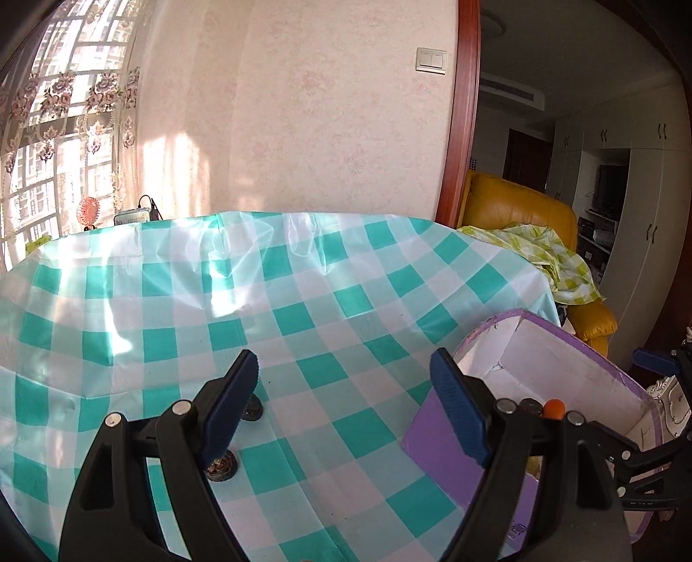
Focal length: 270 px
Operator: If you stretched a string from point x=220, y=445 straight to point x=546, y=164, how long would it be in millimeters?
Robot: 4924
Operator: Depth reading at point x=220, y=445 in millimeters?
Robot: 64
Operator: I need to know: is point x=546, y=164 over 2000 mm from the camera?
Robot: yes
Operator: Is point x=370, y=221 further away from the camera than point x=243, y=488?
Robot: yes
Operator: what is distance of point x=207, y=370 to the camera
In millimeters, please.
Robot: 320
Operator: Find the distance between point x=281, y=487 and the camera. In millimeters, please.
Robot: 199
